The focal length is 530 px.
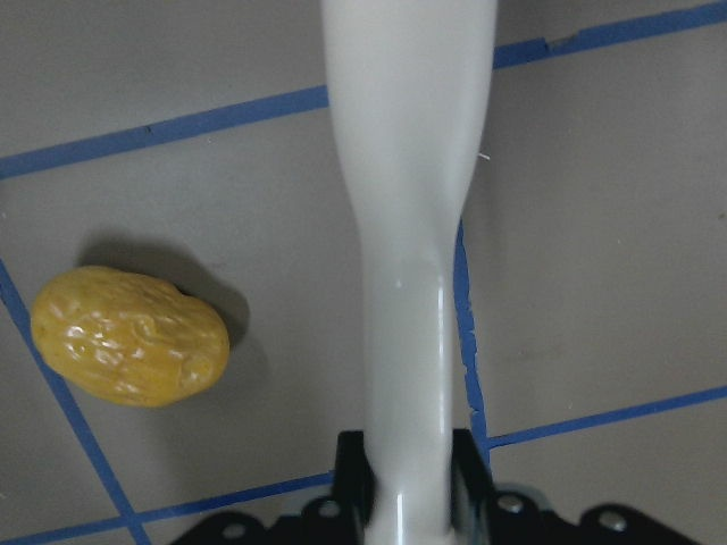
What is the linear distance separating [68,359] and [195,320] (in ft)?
0.191

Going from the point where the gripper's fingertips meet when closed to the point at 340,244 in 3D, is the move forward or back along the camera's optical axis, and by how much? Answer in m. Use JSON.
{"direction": "forward", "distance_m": 0.122}

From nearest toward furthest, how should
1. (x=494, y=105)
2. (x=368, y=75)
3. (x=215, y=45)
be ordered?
(x=368, y=75) → (x=215, y=45) → (x=494, y=105)

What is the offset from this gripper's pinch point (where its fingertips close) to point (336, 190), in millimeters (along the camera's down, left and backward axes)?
(-100, 28, -110)

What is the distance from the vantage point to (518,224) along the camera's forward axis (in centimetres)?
28.6

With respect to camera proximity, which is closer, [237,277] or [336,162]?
[336,162]

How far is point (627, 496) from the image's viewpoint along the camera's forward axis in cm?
38.1

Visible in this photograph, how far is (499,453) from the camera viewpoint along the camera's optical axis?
0.353m

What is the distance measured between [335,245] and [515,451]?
0.192 meters

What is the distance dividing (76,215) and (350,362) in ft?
0.547

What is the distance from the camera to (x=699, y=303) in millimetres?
319

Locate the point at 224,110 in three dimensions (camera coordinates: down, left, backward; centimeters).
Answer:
(-7.5, 6.9, -24.9)

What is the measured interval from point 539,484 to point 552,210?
0.202m

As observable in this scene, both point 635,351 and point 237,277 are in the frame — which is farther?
point 635,351

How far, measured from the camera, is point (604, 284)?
0.307 metres

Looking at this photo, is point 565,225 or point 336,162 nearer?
point 336,162

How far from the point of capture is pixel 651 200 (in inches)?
11.34

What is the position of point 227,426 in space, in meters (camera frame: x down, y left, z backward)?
(0.097, 0.088, -0.324)

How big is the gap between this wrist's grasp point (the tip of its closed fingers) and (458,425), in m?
0.190

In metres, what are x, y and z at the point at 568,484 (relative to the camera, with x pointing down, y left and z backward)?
(0.152, -0.140, -0.371)

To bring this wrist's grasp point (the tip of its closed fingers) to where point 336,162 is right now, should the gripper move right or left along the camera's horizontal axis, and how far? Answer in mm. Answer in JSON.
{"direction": "left", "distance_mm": 28}

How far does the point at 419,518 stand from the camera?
0.134 m

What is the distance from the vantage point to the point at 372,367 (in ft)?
0.439

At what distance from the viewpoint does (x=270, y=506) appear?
1.161ft

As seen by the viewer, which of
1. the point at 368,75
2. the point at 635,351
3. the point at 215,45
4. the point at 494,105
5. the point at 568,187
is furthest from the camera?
the point at 635,351

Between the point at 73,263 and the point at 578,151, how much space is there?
270 millimetres

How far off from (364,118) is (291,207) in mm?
153
